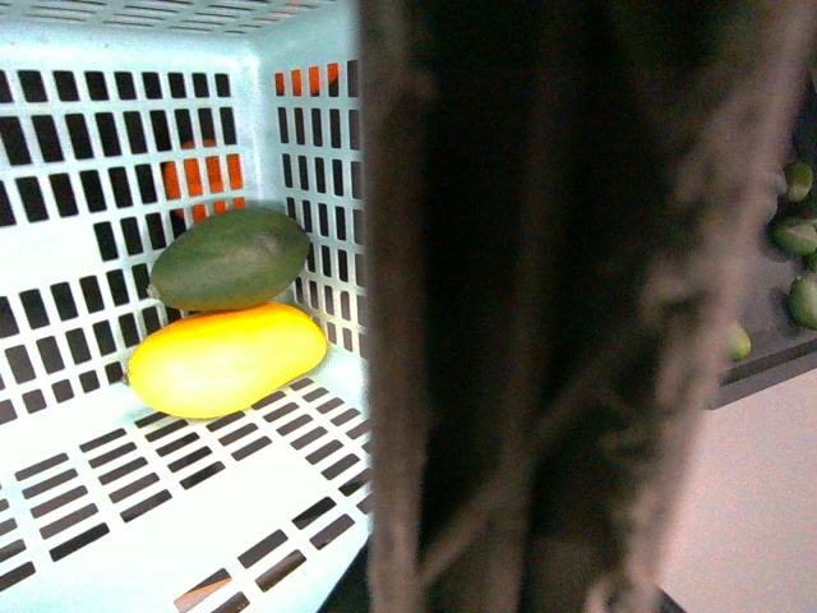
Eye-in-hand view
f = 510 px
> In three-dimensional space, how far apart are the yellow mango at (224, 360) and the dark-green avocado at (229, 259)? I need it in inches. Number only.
2.2
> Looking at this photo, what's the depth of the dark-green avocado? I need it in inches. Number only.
10.6
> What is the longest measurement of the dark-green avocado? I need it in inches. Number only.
3.5
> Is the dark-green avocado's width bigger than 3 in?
No.
